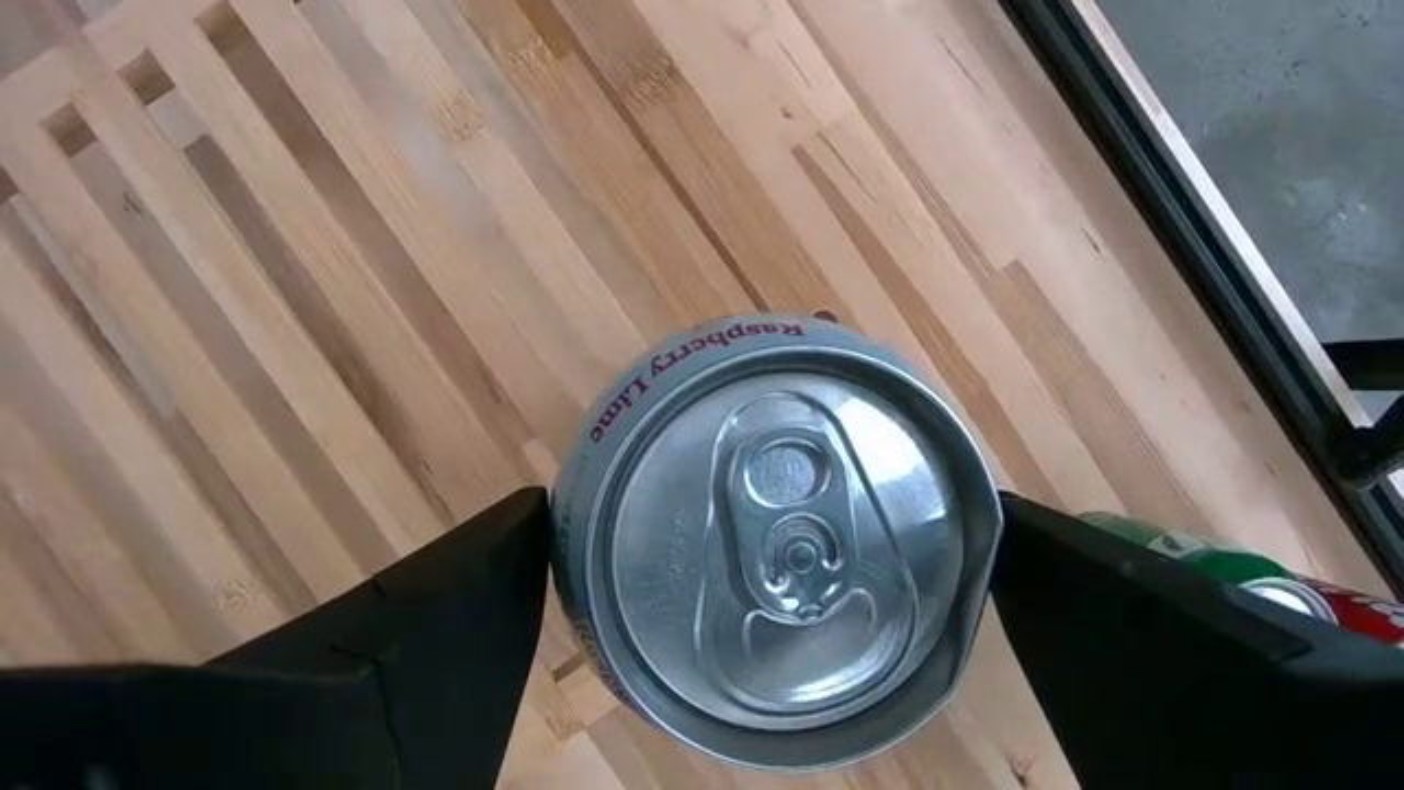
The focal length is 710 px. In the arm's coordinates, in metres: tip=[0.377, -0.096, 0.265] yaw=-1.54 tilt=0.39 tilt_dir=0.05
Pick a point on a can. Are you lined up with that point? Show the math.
Can: at (773, 547)
Spot straight below the gripper: (784, 514)
Offset right in the picture: about -0.002 m
Offset up in the picture: about -0.002 m
Picture right, in the arm's axes = (cos(yaw), sin(yaw)) = (cos(-1.54), sin(-1.54)) = (0.031, -1.000)
Picture up, in the arm's axes = (-sin(yaw), cos(yaw)) = (1.000, 0.031)
Move = offset right * picture right + offset up * picture up = -0.002 * (0.031, -1.000) + (-0.002) * (1.000, 0.031) = (-0.002, 0.002) m
Target = tip + move = (0.377, -0.096) + (-0.002, 0.002) = (0.375, -0.094) m
Distance to move = sqrt((-0.002)^2 + 0.002^2) = 0.003 m
Lined up (within 0.02 m)? 0.003 < 0.02, so yes
